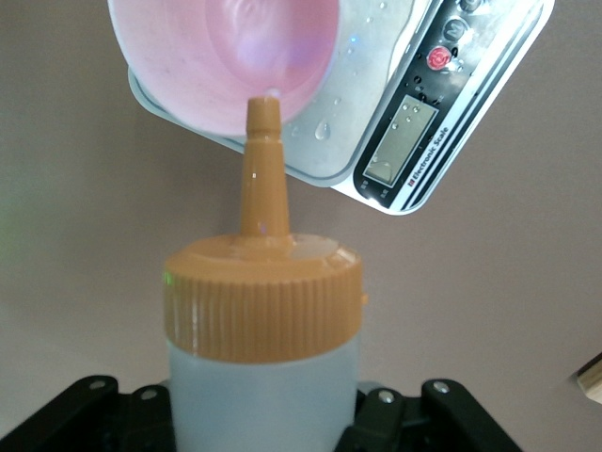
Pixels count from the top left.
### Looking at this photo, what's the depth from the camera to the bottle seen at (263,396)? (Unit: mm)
Roughly 82 mm.

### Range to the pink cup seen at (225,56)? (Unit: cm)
The pink cup seen at (225,56) sits about 17.5 cm away.

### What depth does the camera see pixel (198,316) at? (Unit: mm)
About 78 mm from the camera.

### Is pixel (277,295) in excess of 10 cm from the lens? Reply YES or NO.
NO

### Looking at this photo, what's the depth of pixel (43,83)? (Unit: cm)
Roughly 26.7 cm from the viewpoint.

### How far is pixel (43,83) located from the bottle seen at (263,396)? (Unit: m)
The distance is about 0.298 m.

